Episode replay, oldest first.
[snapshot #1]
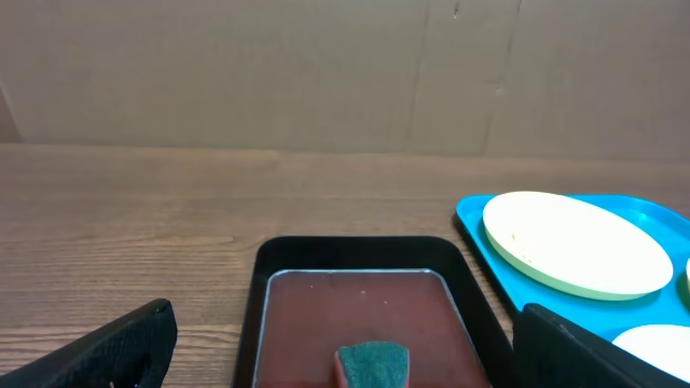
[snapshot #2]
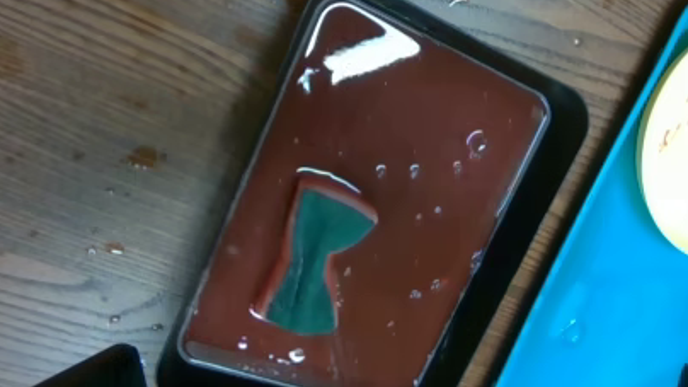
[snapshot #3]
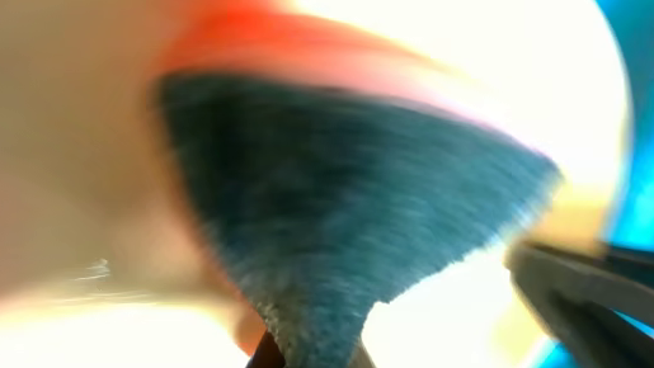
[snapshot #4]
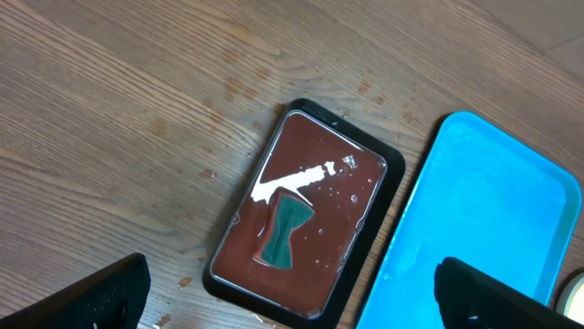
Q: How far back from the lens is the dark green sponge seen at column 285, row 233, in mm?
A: 409mm
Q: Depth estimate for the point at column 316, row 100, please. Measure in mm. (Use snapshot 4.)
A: 430mm
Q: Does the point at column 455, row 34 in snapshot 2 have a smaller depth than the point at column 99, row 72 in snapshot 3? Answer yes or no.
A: no
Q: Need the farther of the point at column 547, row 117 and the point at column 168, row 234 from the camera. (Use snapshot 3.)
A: the point at column 547, row 117
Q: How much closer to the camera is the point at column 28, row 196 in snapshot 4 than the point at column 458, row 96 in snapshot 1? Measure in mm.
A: 248mm
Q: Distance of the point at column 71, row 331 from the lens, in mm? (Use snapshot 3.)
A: 91mm
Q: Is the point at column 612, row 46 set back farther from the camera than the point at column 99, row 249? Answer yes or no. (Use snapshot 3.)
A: yes
